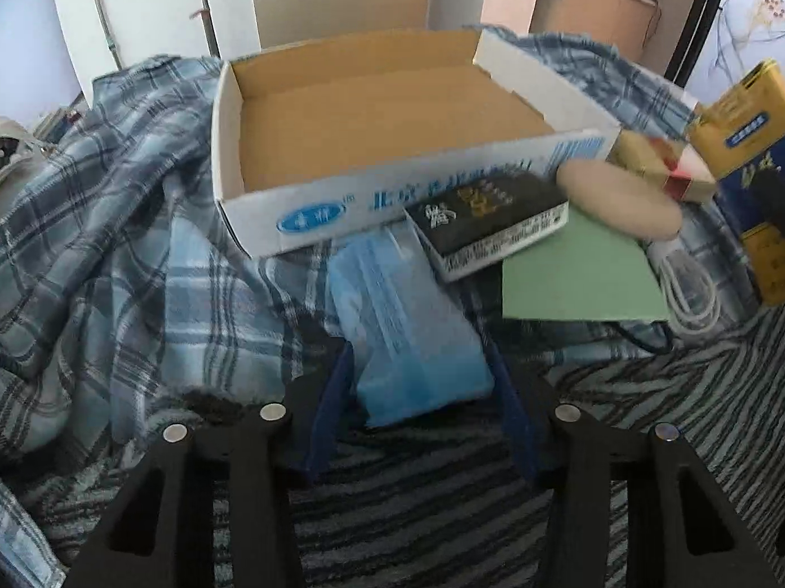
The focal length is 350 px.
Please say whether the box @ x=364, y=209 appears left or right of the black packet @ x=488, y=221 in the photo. Left
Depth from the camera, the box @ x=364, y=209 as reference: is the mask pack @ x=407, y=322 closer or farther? Closer
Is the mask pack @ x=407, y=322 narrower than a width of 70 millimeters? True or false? True
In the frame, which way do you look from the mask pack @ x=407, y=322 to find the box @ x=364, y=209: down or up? Up
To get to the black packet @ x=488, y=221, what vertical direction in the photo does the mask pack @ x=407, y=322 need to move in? Up
